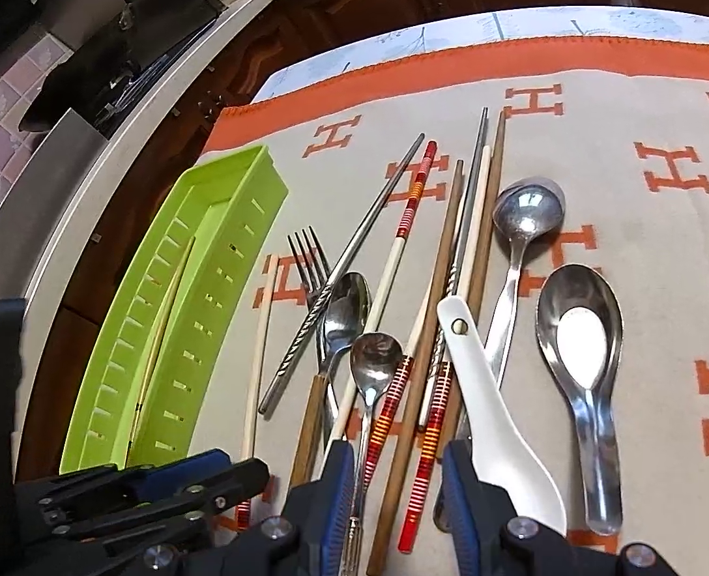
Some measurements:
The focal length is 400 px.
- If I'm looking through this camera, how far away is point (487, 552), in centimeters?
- 6.4 centimeters
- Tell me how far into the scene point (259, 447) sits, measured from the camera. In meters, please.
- 0.213 meters
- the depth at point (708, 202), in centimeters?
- 16.0 centimeters
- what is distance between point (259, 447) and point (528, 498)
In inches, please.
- 5.9 inches
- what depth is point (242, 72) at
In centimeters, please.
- 68.3 centimeters
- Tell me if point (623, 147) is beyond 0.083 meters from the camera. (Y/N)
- Y
